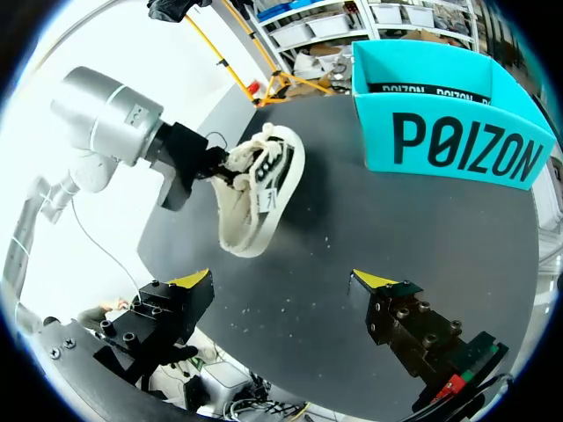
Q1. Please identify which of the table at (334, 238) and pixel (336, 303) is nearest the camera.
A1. Pixel (336, 303), it seems.

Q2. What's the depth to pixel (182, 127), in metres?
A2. 0.206 metres from the camera.

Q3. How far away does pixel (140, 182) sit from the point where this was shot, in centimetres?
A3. It's about 113.7 centimetres away.

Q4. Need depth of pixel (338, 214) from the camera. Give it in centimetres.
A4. I'd say 29.4 centimetres.

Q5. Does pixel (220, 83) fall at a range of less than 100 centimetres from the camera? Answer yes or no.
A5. no

